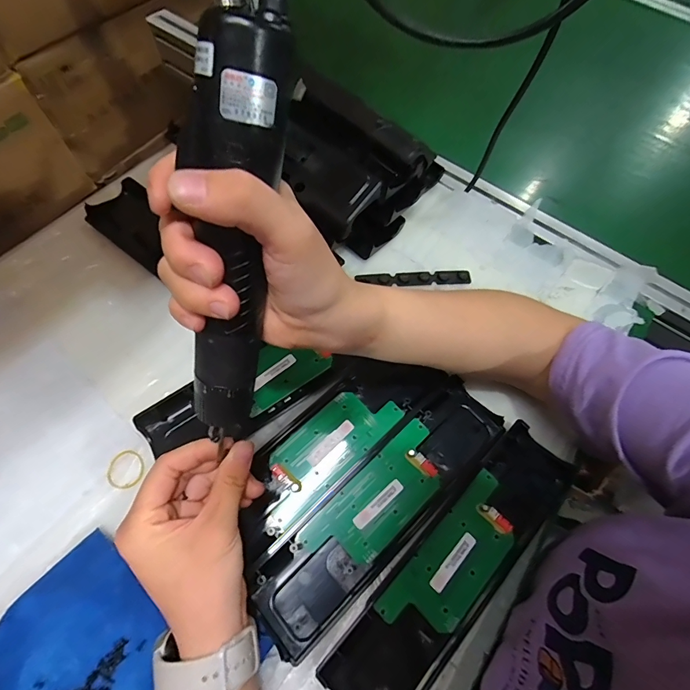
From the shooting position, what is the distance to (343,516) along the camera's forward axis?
0.323 meters

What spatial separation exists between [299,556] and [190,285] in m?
0.234

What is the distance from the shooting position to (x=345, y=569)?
314mm

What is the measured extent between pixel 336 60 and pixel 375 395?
2.332ft

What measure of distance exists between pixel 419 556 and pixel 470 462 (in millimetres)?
89

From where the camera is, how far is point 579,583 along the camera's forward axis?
24.4 centimetres

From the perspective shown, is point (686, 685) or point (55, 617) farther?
point (55, 617)

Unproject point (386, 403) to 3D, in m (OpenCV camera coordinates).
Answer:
(0.039, 0.053, 0.363)

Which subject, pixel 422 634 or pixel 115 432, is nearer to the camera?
pixel 422 634

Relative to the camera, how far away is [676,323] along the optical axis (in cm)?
43.4

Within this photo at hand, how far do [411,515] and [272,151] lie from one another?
0.285 meters

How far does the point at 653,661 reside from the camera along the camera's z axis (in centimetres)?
18.8

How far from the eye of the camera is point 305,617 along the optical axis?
0.302 meters

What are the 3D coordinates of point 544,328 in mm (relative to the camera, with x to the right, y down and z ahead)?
(160, -14, 312)

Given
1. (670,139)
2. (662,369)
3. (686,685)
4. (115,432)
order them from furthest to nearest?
(670,139) > (115,432) > (662,369) > (686,685)

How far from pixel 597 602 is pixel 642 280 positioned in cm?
35.4

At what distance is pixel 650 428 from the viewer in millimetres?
243

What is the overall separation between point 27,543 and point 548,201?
62.7 cm

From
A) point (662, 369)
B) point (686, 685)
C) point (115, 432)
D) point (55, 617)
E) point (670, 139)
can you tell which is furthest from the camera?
point (670, 139)

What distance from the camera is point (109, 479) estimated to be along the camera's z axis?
0.338 m

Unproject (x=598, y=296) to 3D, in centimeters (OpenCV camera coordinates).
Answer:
(27.6, -5.3, 42.2)

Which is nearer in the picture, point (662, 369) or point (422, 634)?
point (662, 369)

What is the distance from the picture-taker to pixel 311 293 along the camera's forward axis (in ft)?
0.628
